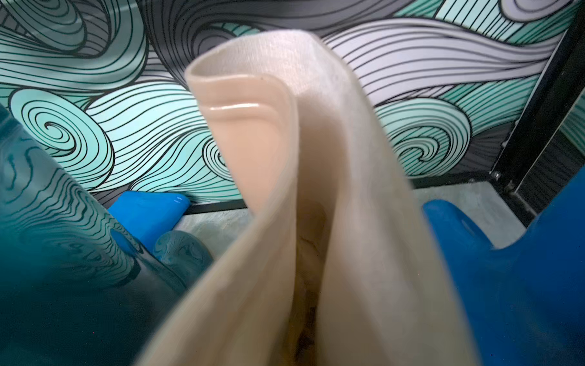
Of point (417, 115) and point (195, 176), the camera is closer to point (417, 115).
Along the camera's viewing axis, point (463, 159) is 37.5 centimetres out.
Measured from the camera, point (371, 62) is 29.0 centimetres away.
Point (156, 116) lies at roughly 36.1 centimetres from the camera.
The depth of point (389, 129) is 34.8 centimetres.
